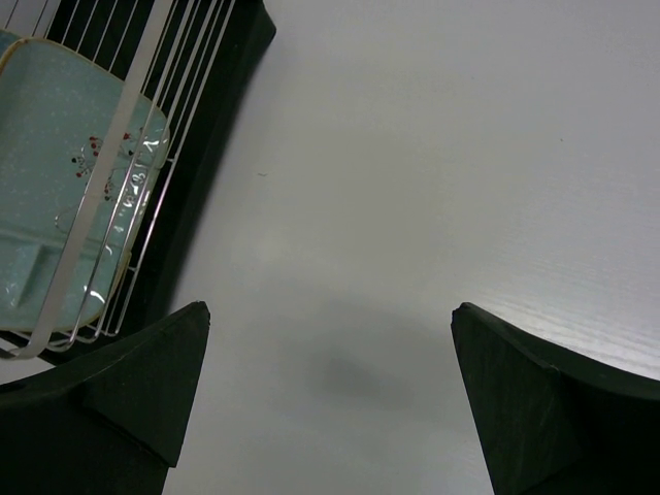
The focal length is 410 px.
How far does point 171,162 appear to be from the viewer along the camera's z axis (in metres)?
0.379

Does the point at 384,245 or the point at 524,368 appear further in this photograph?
the point at 384,245

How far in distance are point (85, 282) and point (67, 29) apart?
12.95 inches

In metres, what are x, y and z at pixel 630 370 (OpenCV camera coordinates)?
(0.208, 0.084, 0.285)

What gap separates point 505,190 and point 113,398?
1.066 feet

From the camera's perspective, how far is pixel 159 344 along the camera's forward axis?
106 millimetres

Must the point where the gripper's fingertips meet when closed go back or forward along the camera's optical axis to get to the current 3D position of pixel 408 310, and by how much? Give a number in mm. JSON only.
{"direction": "forward", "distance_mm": 191}

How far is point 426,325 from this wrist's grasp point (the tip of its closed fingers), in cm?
20.3

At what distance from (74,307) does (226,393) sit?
14.9 cm

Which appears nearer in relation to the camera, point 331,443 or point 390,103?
point 331,443

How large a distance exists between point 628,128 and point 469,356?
296 mm

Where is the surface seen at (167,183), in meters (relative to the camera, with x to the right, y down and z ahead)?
(-0.157, -0.064, 0.374)

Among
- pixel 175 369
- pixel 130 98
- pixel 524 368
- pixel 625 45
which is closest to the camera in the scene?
pixel 524 368

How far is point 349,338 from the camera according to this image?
0.351m

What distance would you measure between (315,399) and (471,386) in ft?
0.795

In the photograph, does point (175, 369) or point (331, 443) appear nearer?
point (175, 369)

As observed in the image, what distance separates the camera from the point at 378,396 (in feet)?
1.092

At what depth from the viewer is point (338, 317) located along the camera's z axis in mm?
357

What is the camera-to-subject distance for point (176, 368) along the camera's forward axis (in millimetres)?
118

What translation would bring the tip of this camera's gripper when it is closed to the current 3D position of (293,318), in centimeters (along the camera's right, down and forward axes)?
(-3.7, 3.8, 22.2)

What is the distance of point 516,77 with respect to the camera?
0.354 meters

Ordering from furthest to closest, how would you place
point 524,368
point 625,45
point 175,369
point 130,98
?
point 625,45, point 130,98, point 175,369, point 524,368

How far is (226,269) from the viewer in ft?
1.320

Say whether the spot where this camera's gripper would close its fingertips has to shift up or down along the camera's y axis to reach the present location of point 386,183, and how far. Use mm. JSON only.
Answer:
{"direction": "up", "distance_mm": 85}

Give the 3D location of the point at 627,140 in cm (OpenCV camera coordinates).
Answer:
(22.9, -8.8, 31.6)

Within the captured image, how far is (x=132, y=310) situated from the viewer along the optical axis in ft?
1.208

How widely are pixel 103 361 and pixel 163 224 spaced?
12.20 inches
